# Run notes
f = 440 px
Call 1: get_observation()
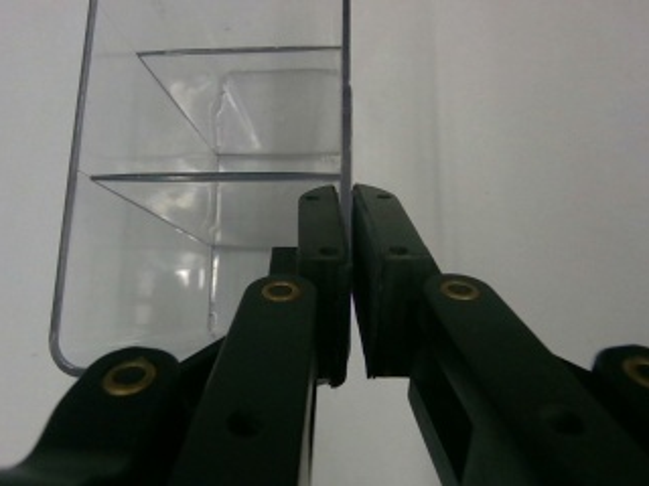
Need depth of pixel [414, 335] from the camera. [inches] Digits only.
3.3
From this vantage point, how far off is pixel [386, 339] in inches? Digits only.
3.3
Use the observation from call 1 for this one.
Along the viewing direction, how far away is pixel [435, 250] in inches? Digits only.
7.5
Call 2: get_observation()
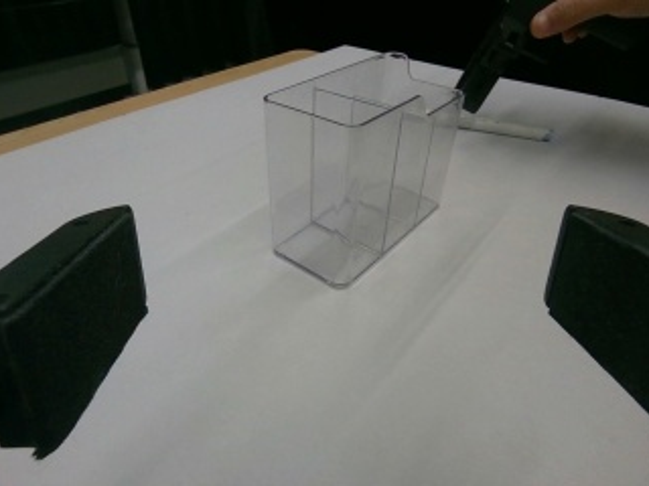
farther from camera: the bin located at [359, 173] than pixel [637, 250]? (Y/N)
Y
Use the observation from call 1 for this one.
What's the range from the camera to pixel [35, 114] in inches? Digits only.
8.2
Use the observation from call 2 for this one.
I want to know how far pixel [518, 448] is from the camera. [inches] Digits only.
7.3
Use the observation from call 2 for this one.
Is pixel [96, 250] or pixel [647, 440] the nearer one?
pixel [96, 250]
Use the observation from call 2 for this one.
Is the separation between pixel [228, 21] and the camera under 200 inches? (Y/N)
Y
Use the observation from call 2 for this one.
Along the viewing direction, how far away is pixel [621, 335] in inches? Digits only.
3.1
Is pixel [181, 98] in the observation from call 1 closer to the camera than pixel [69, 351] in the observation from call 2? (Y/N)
N
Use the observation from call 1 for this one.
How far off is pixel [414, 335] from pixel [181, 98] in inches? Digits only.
6.8
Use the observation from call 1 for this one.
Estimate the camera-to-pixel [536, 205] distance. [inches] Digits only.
7.6
